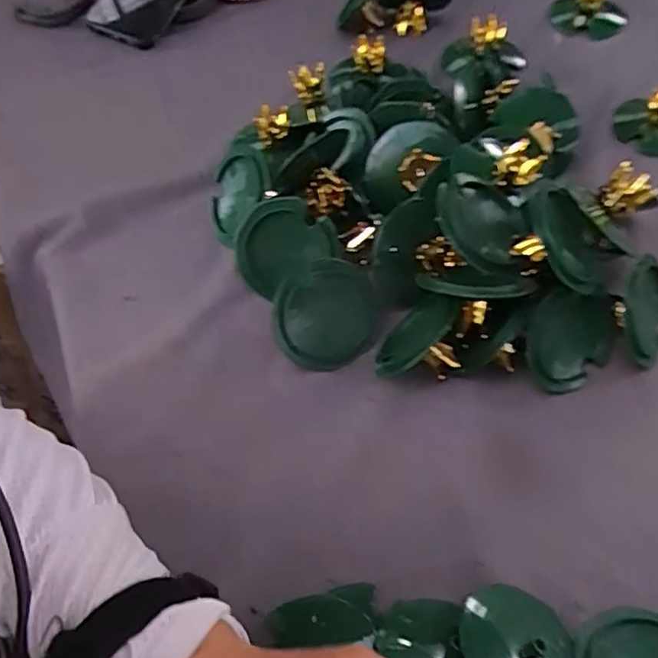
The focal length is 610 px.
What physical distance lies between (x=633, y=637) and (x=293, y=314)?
28.4 cm

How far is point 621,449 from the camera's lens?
1.292ft

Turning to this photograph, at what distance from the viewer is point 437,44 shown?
654 millimetres

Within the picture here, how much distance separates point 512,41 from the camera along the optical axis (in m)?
0.631

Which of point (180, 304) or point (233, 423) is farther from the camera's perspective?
point (180, 304)

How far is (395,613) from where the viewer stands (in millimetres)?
334

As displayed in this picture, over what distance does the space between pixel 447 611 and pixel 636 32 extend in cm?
62.0

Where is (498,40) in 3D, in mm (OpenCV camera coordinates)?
(163, -276, 607)

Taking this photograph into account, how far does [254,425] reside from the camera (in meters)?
0.411

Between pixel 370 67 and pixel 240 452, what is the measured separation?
0.409m

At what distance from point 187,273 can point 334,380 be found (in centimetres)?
15.6

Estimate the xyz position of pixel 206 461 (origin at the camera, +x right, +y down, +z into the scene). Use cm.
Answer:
(-8.1, 8.8, 39.8)

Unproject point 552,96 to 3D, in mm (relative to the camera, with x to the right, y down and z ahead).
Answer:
(191, -196, 533)

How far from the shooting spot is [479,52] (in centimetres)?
60.8

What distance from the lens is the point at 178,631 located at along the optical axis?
23.0cm

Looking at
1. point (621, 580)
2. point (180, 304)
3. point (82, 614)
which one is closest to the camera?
point (82, 614)

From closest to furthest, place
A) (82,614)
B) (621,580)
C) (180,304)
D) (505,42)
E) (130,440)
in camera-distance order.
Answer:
(82,614)
(621,580)
(130,440)
(180,304)
(505,42)

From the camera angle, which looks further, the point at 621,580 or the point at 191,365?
the point at 191,365

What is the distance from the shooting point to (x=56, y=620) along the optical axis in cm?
23.4

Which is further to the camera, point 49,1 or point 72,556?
point 49,1

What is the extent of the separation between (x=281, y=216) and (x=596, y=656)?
0.341 m

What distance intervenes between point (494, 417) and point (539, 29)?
0.469 m

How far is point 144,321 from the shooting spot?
1.538 ft
